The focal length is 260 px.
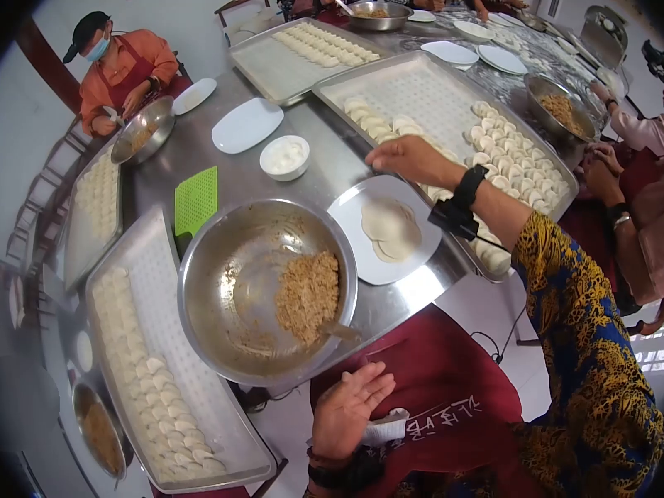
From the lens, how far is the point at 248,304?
42.8cm

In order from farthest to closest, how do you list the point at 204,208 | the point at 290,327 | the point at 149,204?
the point at 149,204 > the point at 204,208 > the point at 290,327

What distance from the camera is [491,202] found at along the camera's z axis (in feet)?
0.83

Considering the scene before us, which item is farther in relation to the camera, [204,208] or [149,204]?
[149,204]

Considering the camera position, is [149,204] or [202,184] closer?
[202,184]

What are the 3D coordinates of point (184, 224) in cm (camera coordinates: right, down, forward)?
(-32.9, -5.5, 49.7)

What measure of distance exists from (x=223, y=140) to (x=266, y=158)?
0.595ft

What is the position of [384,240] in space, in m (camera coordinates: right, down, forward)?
(0.084, -0.014, 0.402)

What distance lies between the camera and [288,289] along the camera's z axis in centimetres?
37.6

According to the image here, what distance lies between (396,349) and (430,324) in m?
0.09

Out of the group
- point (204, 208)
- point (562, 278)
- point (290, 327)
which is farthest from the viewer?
point (204, 208)

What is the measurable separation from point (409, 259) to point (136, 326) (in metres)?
0.58

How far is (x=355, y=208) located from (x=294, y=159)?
0.488 feet

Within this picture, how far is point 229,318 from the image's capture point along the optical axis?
16.19 inches

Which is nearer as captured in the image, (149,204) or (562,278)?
(562,278)

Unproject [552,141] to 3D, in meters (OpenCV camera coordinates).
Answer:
(0.634, -0.313, 0.478)

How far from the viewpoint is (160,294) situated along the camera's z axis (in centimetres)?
44.8

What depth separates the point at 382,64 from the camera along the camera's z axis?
56.9cm

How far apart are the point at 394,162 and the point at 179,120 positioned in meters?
0.74

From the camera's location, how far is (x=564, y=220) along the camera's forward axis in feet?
1.73

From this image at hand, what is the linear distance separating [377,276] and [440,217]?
143 mm

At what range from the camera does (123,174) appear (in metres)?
0.65

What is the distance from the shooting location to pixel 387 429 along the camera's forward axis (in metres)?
0.29
